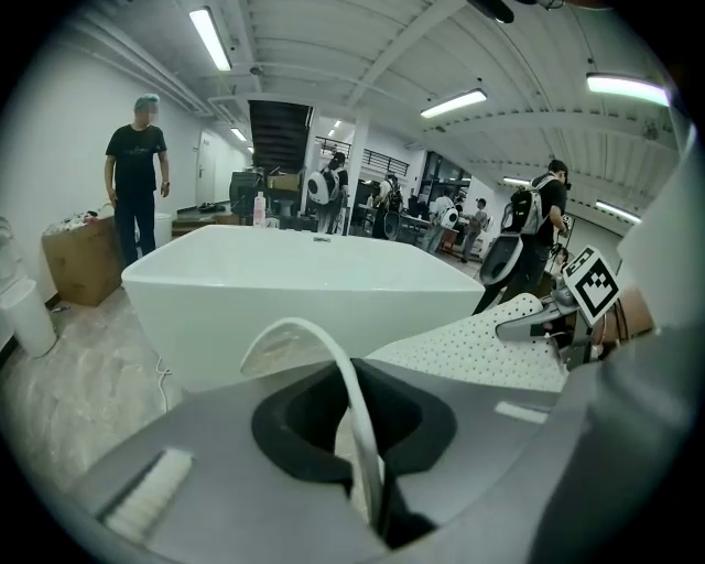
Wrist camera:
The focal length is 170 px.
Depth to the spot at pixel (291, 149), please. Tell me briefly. The z-distance from the camera to the spot at pixel (291, 149) is 368.8 cm.
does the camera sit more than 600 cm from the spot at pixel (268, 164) nope
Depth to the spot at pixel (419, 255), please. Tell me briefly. The depth of the spot at pixel (419, 255) is 112.8 cm.
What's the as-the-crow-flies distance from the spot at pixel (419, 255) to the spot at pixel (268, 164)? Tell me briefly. The distance from the spot at pixel (419, 255) to the spot at pixel (268, 164) is 510.0 cm.
